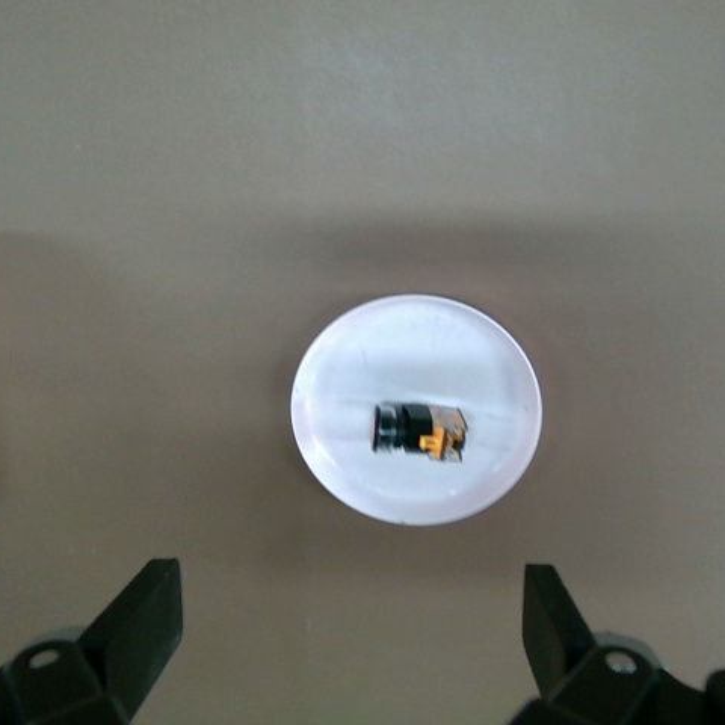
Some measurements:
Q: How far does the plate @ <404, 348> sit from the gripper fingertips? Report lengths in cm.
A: 28.1 centimeters
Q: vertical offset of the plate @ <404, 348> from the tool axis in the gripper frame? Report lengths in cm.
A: 4.0 centimeters up
